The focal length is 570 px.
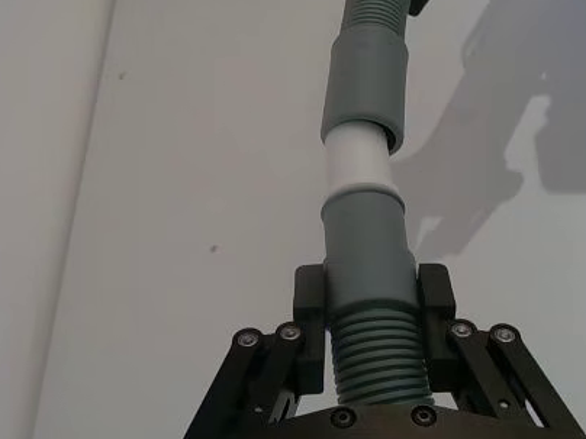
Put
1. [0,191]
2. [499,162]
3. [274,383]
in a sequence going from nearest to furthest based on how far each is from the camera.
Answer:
[274,383], [499,162], [0,191]

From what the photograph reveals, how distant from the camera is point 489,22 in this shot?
36.1 centimetres

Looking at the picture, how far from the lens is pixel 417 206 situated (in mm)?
332

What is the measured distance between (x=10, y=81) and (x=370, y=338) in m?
0.398

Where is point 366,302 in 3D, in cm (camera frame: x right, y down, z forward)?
(2.0, 2.3, 15.6)

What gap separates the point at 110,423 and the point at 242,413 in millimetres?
262

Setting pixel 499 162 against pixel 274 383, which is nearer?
pixel 274 383

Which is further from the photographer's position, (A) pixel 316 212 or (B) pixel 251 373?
(A) pixel 316 212

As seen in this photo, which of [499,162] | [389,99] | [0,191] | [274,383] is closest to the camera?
[274,383]

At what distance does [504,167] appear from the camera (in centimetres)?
31.5

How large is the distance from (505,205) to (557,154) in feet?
0.133

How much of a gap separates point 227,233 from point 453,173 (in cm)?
15.3

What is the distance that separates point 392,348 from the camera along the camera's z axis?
0.152 m

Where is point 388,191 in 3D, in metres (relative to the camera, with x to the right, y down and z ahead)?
(0.029, -0.008, 0.173)

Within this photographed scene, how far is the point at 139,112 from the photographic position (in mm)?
481

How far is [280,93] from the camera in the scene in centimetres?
42.1

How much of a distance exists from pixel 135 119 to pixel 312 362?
37.2cm

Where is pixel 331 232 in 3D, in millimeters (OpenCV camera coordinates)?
(12, 4, 171)

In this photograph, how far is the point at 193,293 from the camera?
37.7 cm

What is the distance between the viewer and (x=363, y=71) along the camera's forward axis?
0.193m

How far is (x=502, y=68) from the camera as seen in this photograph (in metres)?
0.342

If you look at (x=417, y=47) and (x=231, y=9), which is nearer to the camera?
(x=417, y=47)

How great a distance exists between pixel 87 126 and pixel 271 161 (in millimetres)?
198
